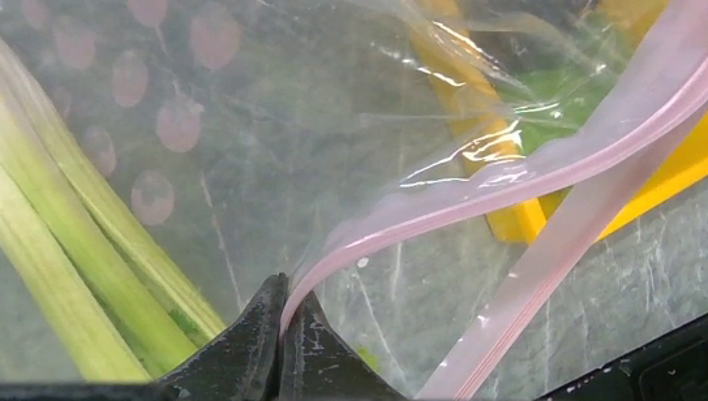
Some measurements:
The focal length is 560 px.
Q1. Identify the one closer to the camera: the spot at (390, 86) or the spot at (116, 397). Return JSON.
A1. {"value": "spot at (116, 397)"}

Q2. Identify the one closer to the camera: the spot at (33, 366) or the spot at (515, 246). Return JSON.
A2. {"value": "spot at (33, 366)"}

Q3. In this picture, how far from the camera is the spot at (347, 67) in centimeters? Return JSON.
A3. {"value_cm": 38.4}

Q4. Depth of the spot at (397, 121) from the viewer in centimeters? Return JSON.
A4. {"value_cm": 39.4}

